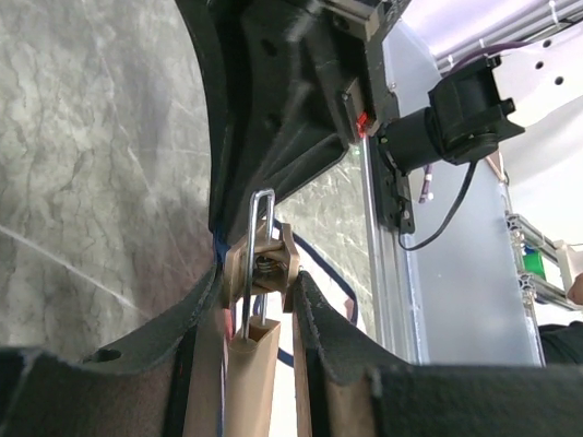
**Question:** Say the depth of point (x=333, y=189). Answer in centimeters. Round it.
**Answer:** About 42 centimeters

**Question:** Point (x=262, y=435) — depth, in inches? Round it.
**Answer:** About 6 inches

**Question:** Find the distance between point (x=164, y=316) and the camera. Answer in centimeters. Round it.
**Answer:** About 10 centimeters

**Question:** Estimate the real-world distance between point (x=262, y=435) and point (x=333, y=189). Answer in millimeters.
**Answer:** About 304 millimeters

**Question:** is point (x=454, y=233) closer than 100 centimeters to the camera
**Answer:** Yes

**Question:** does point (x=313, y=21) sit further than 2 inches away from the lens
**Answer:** Yes

